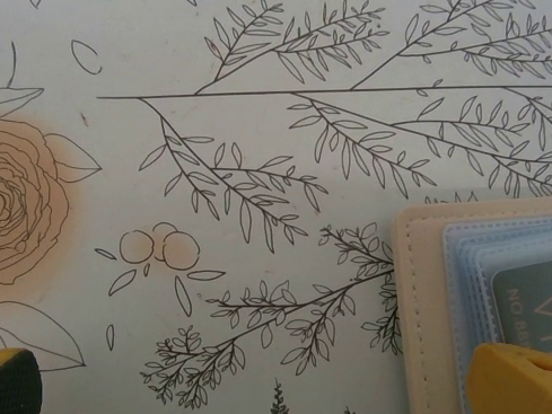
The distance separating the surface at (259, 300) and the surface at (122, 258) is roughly 34 mm.
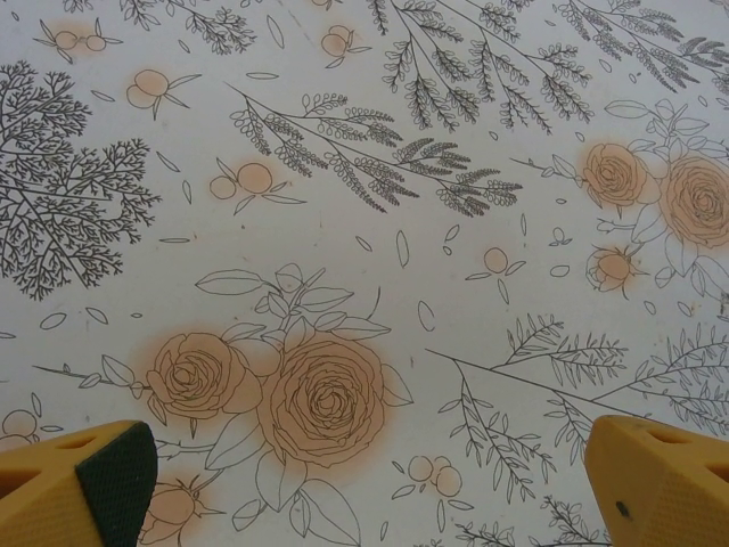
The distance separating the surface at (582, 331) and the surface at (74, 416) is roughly 171 mm.
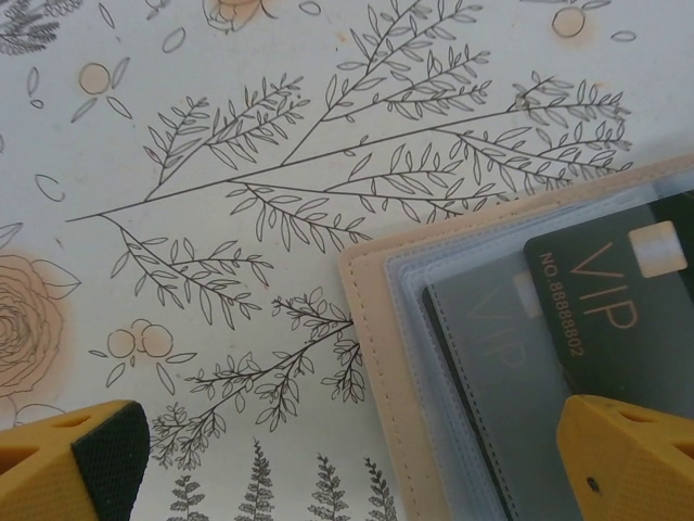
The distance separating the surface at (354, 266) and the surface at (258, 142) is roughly 43 mm.
